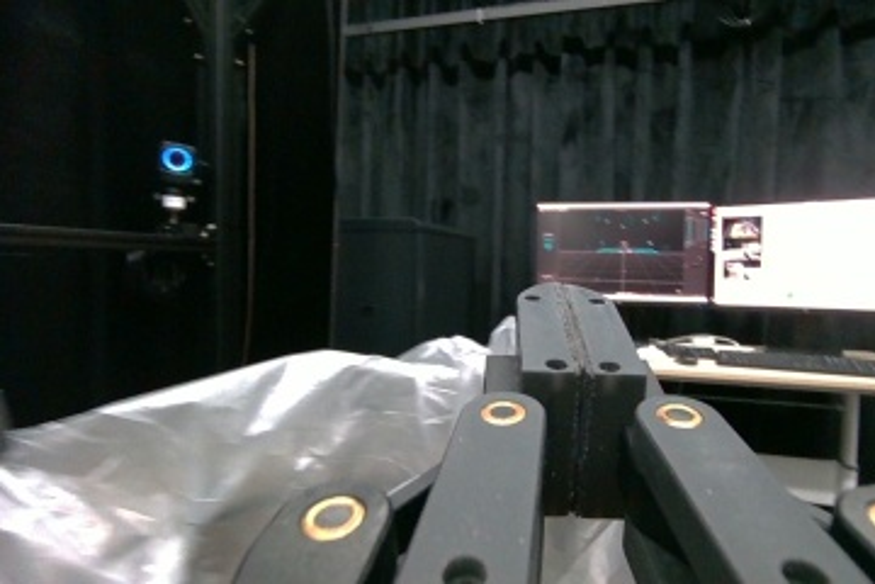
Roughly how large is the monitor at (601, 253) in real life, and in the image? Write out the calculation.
Real size ≈ 60.2 cm
Endpoints: (535, 253), (710, 253)
Size in the image = 710 - 535 = 175 px
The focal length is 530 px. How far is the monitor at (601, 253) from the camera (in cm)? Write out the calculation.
Depth = focal length * real size / size in the image = 530 * 60.2 / 175 = 182.3 cm
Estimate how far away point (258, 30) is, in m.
1.393
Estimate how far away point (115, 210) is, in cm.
121.9
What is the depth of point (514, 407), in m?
0.072
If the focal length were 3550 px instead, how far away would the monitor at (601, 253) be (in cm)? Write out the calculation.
Depth = focal length * real size / size in the image = 3550 * 60.2 / 175 = 1221.2 cm
